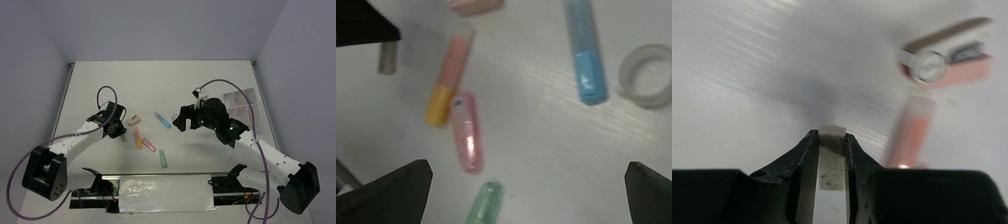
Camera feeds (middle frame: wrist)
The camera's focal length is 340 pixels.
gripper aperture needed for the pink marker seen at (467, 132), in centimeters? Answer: approx. 2.9 cm
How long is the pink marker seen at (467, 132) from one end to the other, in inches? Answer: approx. 3.4 in
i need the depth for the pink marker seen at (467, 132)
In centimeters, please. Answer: approx. 35.8 cm
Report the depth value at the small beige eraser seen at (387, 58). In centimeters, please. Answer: approx. 39.1 cm
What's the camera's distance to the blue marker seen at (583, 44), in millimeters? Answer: approx. 316 mm
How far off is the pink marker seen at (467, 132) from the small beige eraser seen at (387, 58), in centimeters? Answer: approx. 13.5 cm
